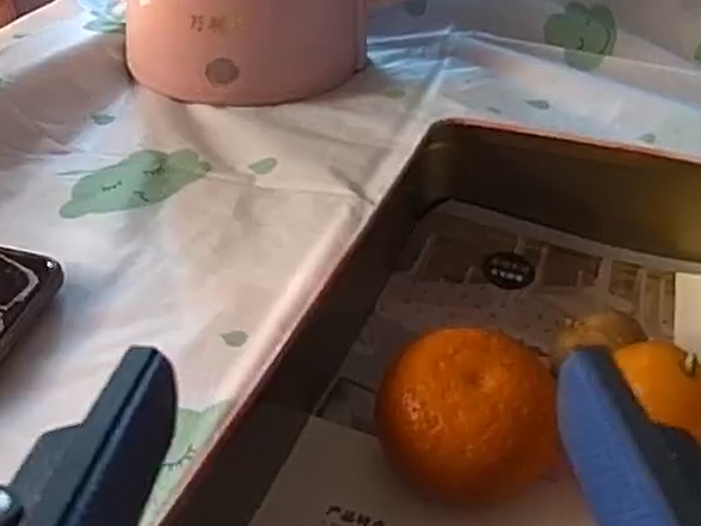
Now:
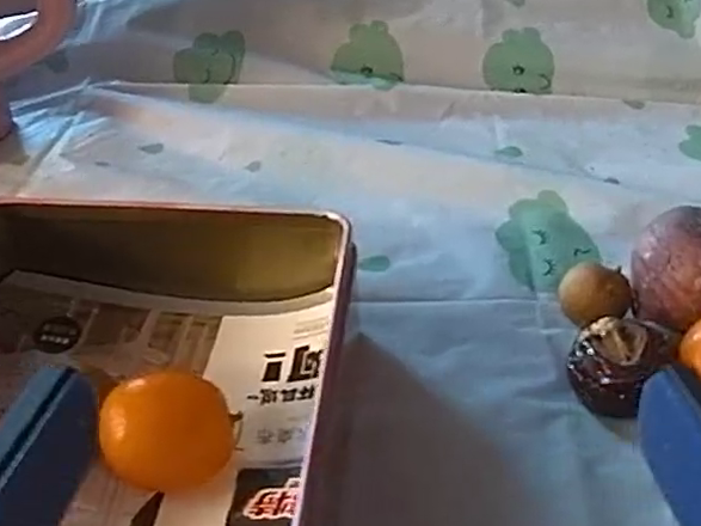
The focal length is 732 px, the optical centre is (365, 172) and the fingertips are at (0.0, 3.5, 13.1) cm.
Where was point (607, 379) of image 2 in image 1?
out of view
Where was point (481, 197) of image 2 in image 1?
out of view
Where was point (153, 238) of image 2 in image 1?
[616, 186]
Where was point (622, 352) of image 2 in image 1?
out of view
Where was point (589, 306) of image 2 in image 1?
out of view
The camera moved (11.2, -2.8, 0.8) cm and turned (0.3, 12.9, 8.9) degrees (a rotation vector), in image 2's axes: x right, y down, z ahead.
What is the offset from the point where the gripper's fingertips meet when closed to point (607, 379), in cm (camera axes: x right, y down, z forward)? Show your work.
Same point in image 1: out of view, so can't triangulate
Depth by eye ≈ 21.2 cm
Right of the camera ≈ 7.5 cm
Down from the camera ≈ 6.4 cm
From the fingertips = (right, down, depth) − fingertips = (7.5, 6.4, 21.2) − (0.0, 3.5, 13.1) = (7.5, 2.9, 8.1) cm
Is that point where the fingertips would close? no
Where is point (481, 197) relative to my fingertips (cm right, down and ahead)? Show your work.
Same point in image 1: out of view, so can't triangulate
Depth by eye ≈ 33.1 cm
Right of the camera = (x − centre x) × depth ÷ focal length = (481 − 365) × 33.1 ÷ 732 = 5.2 cm
Down from the camera = (y − centre y) × depth ÷ focal length = (197 − 172) × 33.1 ÷ 732 = 1.1 cm
From the fingertips = (right, down, depth) − fingertips = (5.2, 1.1, 33.1) − (0.0, 3.5, 13.1) = (5.2, -2.4, 20.0) cm
Is that point where the fingertips would close? no
